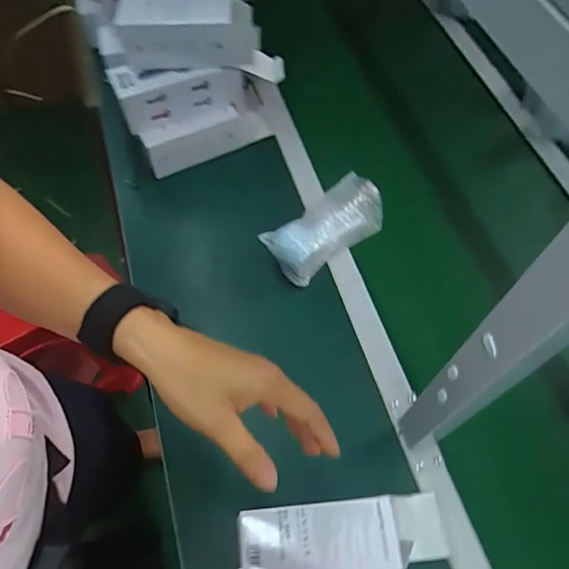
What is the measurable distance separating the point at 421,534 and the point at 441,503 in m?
0.05

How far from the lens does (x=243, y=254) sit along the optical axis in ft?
2.70

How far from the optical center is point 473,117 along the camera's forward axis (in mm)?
846

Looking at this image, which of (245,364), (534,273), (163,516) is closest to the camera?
(534,273)

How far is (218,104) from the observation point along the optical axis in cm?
78.4

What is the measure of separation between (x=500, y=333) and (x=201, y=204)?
1.984 feet

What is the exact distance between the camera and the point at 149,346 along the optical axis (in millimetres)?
313

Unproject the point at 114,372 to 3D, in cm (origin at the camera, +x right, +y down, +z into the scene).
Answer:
(-48.5, 25.3, 131.2)

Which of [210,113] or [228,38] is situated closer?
[228,38]

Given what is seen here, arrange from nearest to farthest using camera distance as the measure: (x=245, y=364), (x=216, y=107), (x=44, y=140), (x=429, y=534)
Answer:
(x=245, y=364) < (x=429, y=534) < (x=216, y=107) < (x=44, y=140)

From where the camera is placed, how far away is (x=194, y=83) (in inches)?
29.01

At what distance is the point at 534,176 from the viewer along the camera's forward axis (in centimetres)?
84.1

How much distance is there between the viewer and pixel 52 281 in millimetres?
334

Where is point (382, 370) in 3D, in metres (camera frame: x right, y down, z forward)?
(0.138, 0.122, 0.646)

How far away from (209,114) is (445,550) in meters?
0.71

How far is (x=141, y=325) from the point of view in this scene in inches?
12.58

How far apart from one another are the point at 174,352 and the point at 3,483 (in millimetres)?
127

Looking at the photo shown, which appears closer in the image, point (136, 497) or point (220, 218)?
point (220, 218)

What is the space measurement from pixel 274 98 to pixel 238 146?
121 millimetres

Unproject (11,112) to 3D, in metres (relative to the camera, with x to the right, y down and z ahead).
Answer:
(-0.867, -0.539, 1.521)

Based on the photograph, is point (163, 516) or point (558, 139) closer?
point (558, 139)

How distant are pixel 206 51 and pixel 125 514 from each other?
3.639ft

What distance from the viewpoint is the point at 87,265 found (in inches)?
13.65
